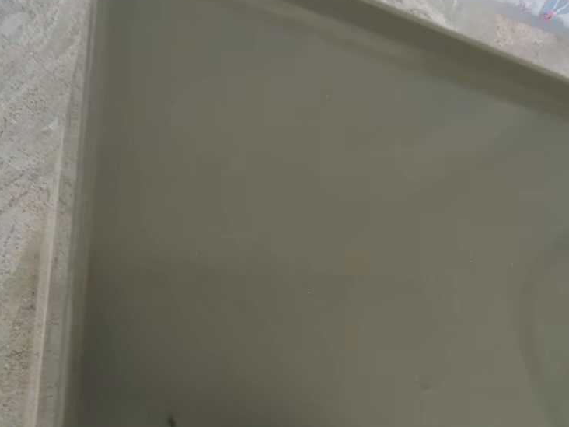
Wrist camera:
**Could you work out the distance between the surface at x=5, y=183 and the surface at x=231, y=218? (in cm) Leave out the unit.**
22.6

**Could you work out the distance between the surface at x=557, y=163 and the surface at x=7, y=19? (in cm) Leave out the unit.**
31.7

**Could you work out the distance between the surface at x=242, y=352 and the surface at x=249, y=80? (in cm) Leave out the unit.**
6.4

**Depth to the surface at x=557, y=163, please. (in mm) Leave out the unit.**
183

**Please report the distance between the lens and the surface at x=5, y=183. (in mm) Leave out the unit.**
291

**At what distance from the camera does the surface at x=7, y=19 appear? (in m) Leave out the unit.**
0.329

